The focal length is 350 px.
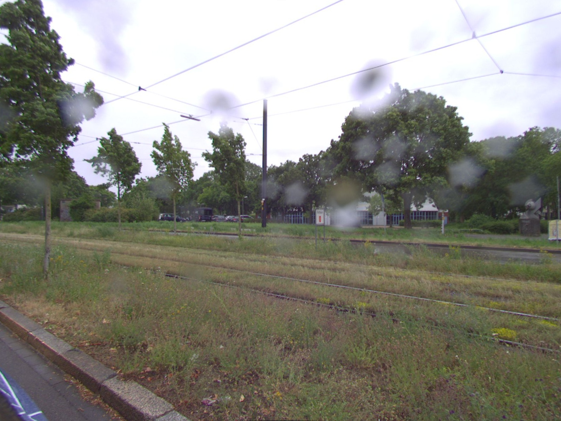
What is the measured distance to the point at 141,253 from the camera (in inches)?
512

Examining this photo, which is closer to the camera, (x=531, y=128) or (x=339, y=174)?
(x=339, y=174)

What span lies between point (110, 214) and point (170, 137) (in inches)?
1065

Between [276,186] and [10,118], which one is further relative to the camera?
[276,186]

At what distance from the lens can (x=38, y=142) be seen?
23.3 ft

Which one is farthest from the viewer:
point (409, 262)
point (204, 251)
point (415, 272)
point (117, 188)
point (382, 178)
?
point (382, 178)

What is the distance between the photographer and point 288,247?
13663 millimetres

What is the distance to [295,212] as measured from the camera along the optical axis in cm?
5499

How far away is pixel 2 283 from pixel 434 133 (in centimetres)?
3242

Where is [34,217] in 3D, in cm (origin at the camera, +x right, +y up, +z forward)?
(-3542, -96, 5074)

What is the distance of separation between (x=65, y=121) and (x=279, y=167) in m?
46.0

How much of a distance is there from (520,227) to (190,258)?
103ft

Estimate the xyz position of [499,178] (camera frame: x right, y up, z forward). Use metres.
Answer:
(29.23, 4.11, 46.50)

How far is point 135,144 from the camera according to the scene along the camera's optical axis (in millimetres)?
21198

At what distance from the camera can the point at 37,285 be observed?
233 inches

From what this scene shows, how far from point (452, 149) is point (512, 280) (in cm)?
2323

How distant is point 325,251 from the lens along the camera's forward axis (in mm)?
12947

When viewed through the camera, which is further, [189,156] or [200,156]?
[189,156]

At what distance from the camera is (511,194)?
46989 mm

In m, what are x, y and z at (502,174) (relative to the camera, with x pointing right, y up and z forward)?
(30.23, 4.71, 47.36)

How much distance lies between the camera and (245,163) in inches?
692

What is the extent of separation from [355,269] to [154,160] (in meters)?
15.8

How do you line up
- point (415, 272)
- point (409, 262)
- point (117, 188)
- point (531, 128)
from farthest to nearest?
point (531, 128) → point (117, 188) → point (409, 262) → point (415, 272)
